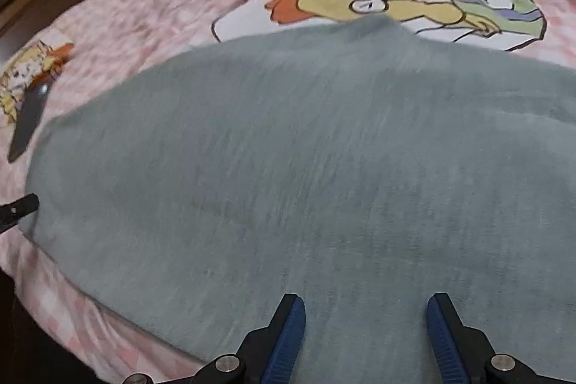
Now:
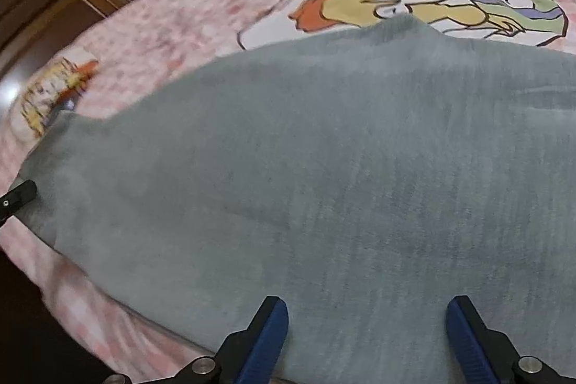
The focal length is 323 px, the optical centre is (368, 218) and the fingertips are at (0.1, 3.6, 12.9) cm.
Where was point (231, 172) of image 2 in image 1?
[200, 167]
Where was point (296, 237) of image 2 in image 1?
[260, 234]
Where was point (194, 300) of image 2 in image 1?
[160, 295]
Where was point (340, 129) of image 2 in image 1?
[306, 128]
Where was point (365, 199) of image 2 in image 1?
[328, 199]
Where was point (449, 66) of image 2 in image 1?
[420, 67]
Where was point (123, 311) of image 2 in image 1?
[93, 305]
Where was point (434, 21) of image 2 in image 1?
[410, 19]
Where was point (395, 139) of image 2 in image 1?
[361, 139]
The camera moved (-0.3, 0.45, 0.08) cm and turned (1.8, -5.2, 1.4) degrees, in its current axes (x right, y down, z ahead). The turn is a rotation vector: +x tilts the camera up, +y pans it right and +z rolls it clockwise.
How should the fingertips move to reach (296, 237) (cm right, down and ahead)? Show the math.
In image 1: (260, 234)
Lens distortion: small
Without the rotation = (260, 234) rotated by (-1.8, 5.2, -1.4) degrees = (292, 246)
Disparity in y = 246 - 237 = 9 px, too small to triangulate
Depth: about 13.9 cm
Right of the camera = (x - centre x) * depth / focal length = (296 - 368) * 13.9 / 323 = -3.1 cm
Down from the camera = (y - centre y) * depth / focal length = (237 - 218) * 13.9 / 323 = 0.8 cm
From the fingertips = (right, down, depth) - fingertips = (-3.1, 0.8, 13.9) - (0.1, 3.6, 12.9) = (-3.2, -2.8, 1.0) cm
Would closing now pinch that exact spot? no
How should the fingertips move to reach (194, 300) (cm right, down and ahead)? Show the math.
In image 1: (160, 295)
Lens distortion: too large to triangulate
Depth: about 14.4 cm
Right of the camera: about -8.9 cm
Down from the camera: about 4.2 cm
From the fingertips = (right, down, depth) - fingertips = (-8.9, 4.2, 14.4) - (0.1, 3.6, 12.9) = (-9.0, 0.6, 1.5) cm
Would closing now pinch that exact spot? no
